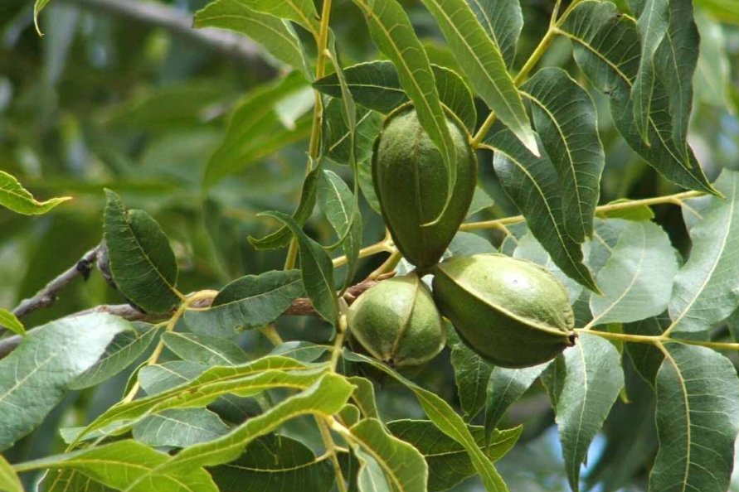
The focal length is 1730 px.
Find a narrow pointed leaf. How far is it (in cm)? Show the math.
Location: (131, 470)
Opposite edges: (21, 464), (217, 489)
Size in the image = √((217 − 21)² + (489 − 464)²) = 198 px
Actual size ≈ 5.2 cm
Distance = focal length × actual size ÷ size in the image = 1730 × 5.2 ÷ 198 = 45.4 cm
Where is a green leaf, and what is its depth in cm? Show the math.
Location: (205, 388)
Opposite edges: (80, 432), (317, 373)
Size in the image = √((317 − 80)² + (432 − 373)²) = 244 px
Actual size ≈ 6.5 cm
Distance = focal length × actual size ÷ size in the image = 1730 × 6.5 ÷ 244 = 46.1 cm
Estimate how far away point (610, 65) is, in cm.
51.7
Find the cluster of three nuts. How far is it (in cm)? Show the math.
Location: (460, 284)
Opposite edges: (381, 132), (503, 365)
Size in the image = √((503 − 381)² + (365 − 132)²) = 263 px
Actual size ≈ 7.7 cm
Distance = focal length × actual size ÷ size in the image = 1730 × 7.7 ÷ 263 = 50.7 cm
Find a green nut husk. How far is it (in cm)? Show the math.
Location: (421, 185)
Opposite edges: (411, 106), (430, 266)
Size in the image = √((430 − 411)² + (266 − 106)²) = 161 px
Actual size ≈ 4.7 cm
Distance = focal length × actual size ÷ size in the image = 1730 × 4.7 ÷ 161 = 50.5 cm
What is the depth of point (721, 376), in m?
0.527
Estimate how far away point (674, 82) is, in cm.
50.2
